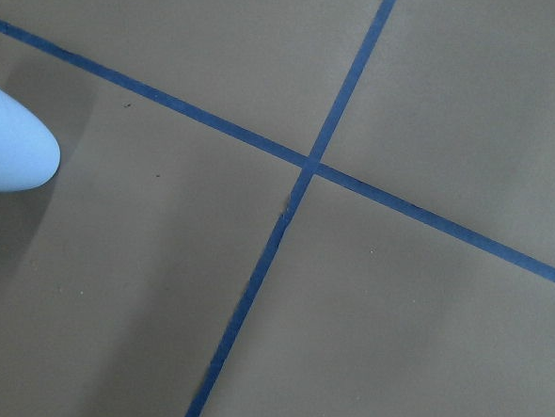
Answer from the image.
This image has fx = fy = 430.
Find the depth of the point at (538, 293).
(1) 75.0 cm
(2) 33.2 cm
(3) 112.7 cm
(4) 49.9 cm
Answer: 2
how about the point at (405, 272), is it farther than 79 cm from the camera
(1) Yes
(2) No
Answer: 2
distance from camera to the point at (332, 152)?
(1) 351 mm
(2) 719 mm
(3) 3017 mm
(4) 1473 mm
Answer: 1
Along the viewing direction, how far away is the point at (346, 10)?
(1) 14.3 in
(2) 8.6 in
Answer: 1
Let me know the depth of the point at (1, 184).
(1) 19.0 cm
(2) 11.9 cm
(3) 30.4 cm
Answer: 3
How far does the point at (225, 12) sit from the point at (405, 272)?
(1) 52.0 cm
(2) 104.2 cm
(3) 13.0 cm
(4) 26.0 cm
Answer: 4
